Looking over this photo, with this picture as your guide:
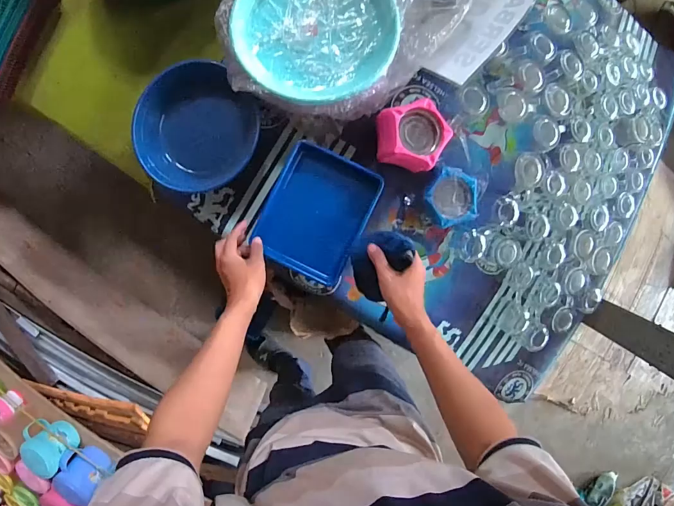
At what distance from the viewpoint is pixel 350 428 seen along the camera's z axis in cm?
53.7

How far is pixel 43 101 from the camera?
737mm

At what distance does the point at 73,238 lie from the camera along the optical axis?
4.556 ft

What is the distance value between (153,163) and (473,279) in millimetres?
719

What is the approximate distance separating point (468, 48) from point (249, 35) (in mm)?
410

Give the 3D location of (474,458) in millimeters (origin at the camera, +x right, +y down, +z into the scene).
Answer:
(184, 267, 441)

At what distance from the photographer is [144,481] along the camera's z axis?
305 millimetres

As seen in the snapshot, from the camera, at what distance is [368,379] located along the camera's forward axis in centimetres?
66.8

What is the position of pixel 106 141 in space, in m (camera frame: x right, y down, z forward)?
(-0.523, -0.249, 0.767)

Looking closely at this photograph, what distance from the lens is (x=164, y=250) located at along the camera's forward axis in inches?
56.16

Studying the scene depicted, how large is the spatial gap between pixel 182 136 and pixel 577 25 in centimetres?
91.5

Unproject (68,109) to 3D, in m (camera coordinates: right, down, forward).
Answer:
(-0.644, -0.340, 0.746)

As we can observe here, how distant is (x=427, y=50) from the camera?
62.4 cm

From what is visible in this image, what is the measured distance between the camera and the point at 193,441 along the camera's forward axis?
1.321 ft

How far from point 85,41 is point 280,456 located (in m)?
1.007

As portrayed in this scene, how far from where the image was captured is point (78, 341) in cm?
121.8
